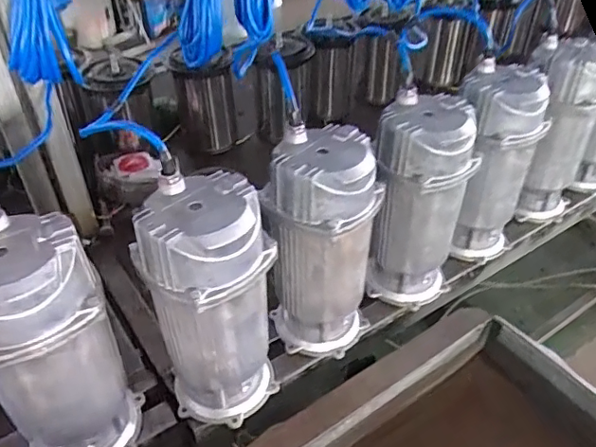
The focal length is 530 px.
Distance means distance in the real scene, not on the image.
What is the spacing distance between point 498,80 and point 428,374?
43.7 centimetres

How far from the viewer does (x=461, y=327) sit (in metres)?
0.800

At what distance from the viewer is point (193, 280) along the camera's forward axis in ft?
1.729

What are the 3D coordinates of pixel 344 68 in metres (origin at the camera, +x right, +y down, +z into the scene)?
(0.109, -0.364, 1.254)

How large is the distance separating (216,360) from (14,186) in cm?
62.2

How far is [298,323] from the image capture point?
73.5 cm

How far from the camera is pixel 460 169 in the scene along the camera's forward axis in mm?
676

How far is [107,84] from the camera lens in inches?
39.89

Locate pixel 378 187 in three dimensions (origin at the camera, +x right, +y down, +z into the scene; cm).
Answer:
(9.7, -4.3, 64.5)

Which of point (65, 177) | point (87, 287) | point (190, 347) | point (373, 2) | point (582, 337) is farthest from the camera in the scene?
point (582, 337)

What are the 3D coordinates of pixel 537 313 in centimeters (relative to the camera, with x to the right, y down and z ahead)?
(86.0, 32.5, 191.3)

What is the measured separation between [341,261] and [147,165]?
546 mm

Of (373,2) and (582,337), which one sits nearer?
(373,2)

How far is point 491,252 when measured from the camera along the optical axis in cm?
91.0

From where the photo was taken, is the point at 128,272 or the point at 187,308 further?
the point at 128,272

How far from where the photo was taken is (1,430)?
2.175 feet

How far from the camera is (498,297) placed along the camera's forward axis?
6.368 feet

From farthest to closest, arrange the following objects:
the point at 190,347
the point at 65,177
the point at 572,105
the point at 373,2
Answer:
the point at 373,2
the point at 65,177
the point at 572,105
the point at 190,347

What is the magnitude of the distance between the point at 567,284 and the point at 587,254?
16.23 inches

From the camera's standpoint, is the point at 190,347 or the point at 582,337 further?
the point at 582,337

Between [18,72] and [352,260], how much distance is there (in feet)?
1.617

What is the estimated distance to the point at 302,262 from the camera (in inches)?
25.86

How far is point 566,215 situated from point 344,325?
1.821 ft
